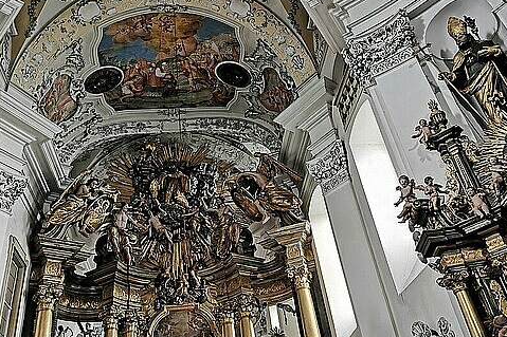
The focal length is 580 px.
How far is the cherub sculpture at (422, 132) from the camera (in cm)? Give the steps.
Edge pixels: (427, 120), (419, 142)
Actual size ≈ 23.5 cm
Apparent size = √((427 - 419)² + (142 - 120)²) = 23 px
Depth = focal length · actual size / apparent size = 580 · 23.5 / 23 = 592.6 cm
